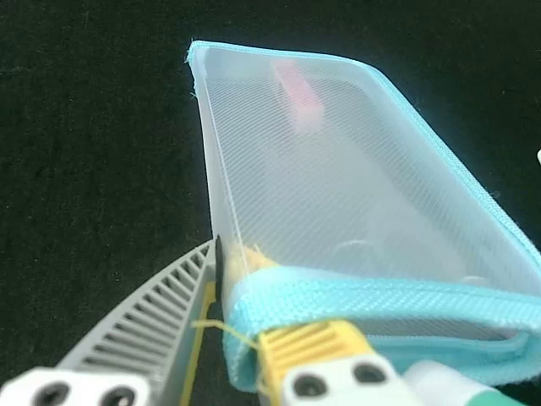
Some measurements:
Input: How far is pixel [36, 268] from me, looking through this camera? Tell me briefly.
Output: Estimated at 8.6in.
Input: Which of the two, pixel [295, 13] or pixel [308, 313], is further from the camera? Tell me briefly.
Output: The more distant is pixel [295, 13].
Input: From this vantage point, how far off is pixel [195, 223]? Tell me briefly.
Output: I'd say 9.2in.
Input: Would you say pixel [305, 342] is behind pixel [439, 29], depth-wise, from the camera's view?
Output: Nope
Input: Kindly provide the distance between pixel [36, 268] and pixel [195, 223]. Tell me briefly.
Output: Approximately 3.6in.
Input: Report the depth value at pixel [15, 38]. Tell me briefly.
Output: Somewhere near 10.6in.
